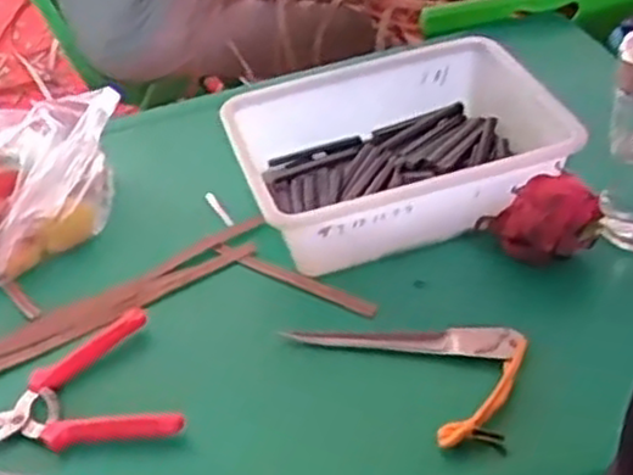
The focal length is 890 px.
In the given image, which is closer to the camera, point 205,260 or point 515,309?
point 515,309

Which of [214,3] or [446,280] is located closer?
[446,280]

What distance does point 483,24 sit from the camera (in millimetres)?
1012

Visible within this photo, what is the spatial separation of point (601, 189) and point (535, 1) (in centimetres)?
34.9

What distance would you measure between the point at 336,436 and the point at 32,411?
0.225m

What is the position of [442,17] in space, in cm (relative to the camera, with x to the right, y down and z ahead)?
(14.0, -24.4, 99.3)

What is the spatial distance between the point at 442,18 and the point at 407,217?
0.372 meters

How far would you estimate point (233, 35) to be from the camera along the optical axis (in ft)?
4.606

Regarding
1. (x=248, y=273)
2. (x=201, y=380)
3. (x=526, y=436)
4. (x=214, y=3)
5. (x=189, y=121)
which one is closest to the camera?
(x=526, y=436)

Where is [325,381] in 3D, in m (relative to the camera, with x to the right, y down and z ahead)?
(0.007, 0.104, 0.647)

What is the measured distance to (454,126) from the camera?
0.840 meters

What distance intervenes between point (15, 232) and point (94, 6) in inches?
30.04

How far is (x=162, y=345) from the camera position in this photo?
2.267 feet

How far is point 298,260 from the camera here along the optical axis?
2.381 feet

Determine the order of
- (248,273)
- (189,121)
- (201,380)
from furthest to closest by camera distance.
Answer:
(189,121) → (248,273) → (201,380)

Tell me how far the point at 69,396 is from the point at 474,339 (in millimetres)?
303

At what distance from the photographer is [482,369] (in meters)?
0.633

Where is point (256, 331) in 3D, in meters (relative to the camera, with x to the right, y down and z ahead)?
(-0.046, 0.073, 0.687)

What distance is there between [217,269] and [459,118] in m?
0.276

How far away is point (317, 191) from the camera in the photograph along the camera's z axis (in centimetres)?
81.6

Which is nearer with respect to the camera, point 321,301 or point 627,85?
point 627,85

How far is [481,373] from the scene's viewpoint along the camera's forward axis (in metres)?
0.632

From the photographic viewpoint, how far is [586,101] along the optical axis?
95.4cm
